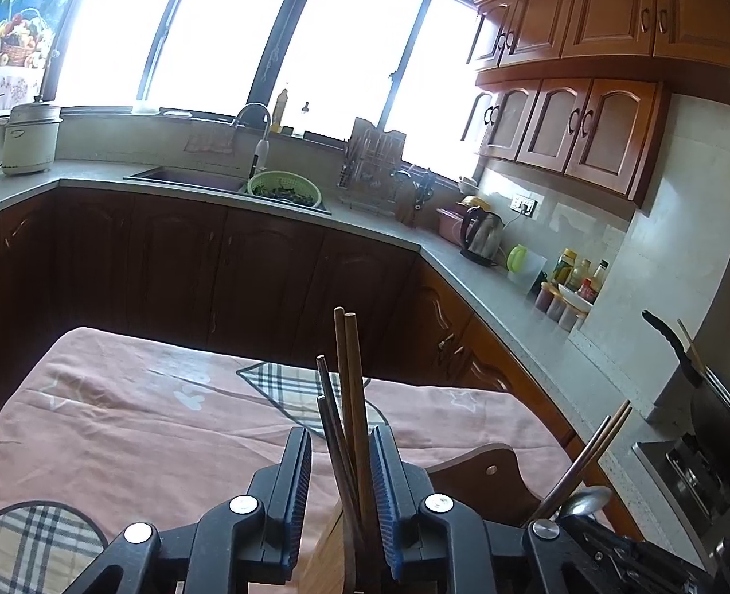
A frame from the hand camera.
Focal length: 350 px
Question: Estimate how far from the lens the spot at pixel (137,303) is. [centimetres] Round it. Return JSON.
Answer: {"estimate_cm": 123}

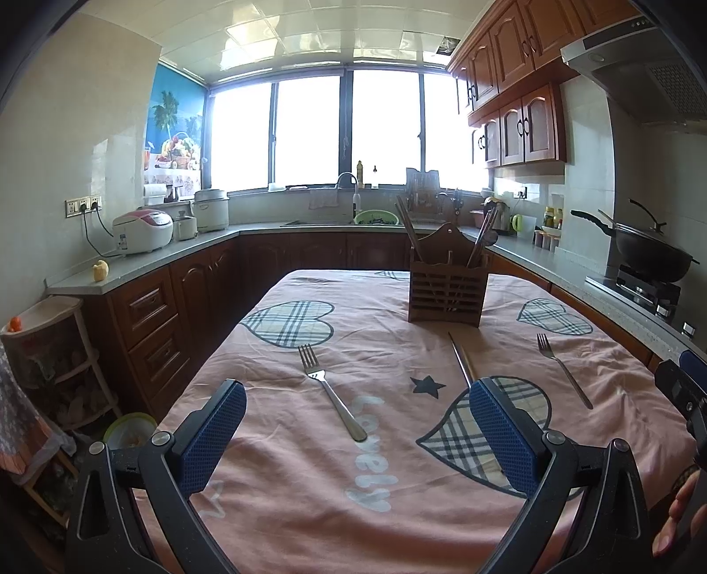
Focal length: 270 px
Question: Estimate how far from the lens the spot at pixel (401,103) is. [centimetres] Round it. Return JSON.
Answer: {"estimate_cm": 205}

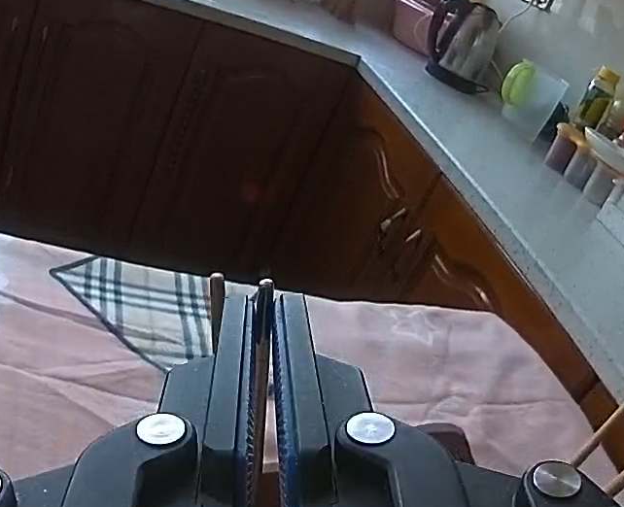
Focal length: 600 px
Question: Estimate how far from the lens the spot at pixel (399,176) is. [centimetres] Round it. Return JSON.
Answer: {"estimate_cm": 117}

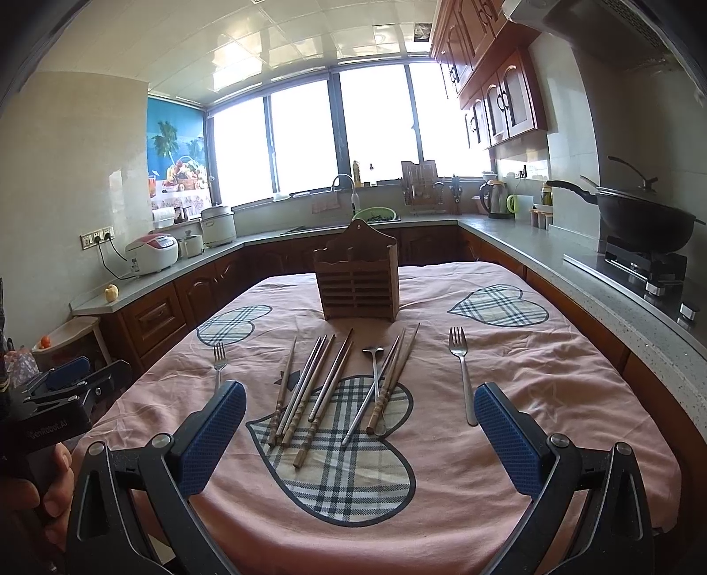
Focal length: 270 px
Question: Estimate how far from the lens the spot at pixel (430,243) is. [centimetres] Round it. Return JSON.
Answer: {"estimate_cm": 167}

